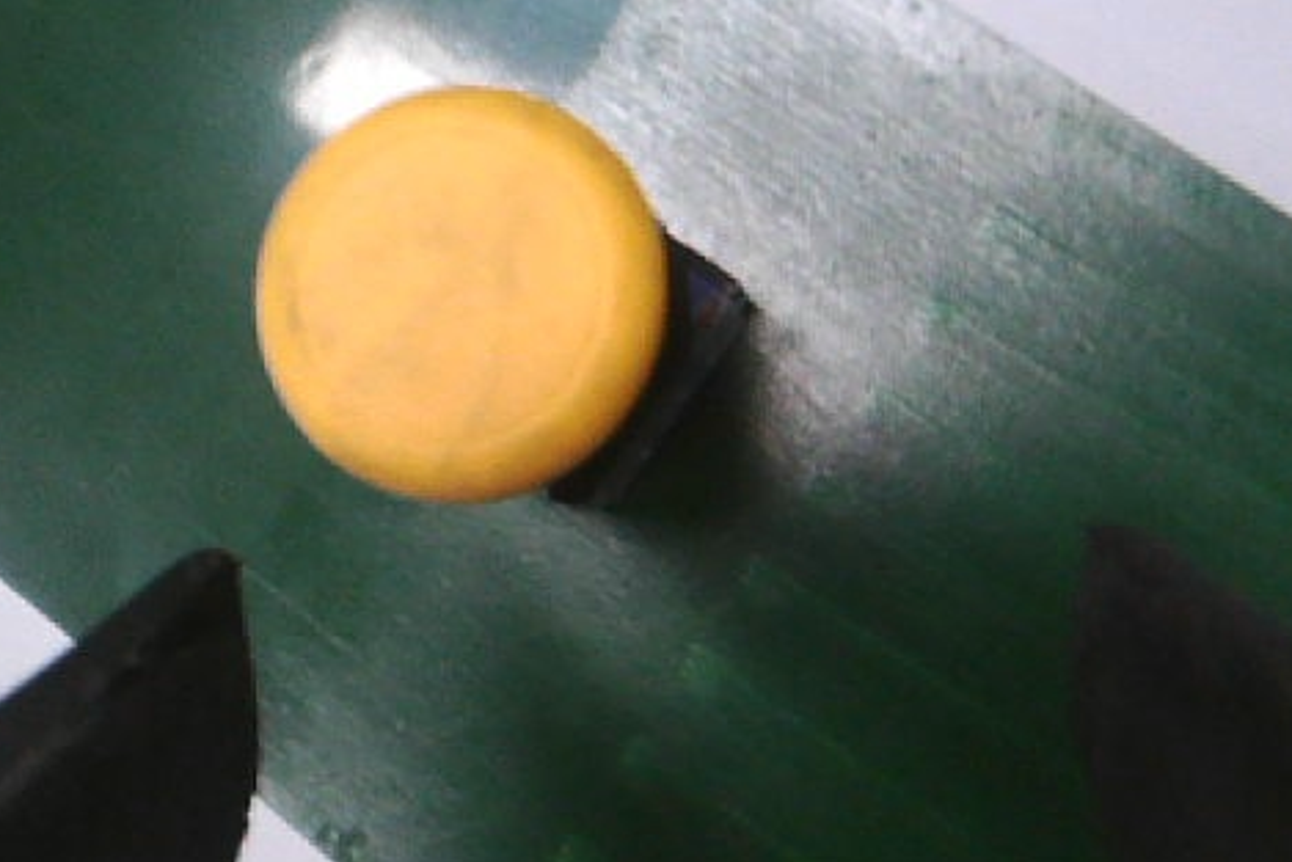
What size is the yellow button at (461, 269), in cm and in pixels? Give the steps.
Real size ≈ 3.8 cm
Edge pixels: (461, 86), (461, 499)
Apparent size = 499 − 86 = 413 px
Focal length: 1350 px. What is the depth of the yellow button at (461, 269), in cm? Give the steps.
Depth = focal length × real size ÷ apparent size = 1350 × 3.8 ÷ 413 = 12.4 cm
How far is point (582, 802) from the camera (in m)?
0.182
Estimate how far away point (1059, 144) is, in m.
0.185
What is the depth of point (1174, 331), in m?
0.180
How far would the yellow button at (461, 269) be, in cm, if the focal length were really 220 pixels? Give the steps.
Depth = focal length × real size ÷ apparent size = 220 × 3.8 ÷ 413 = 2.0 cm
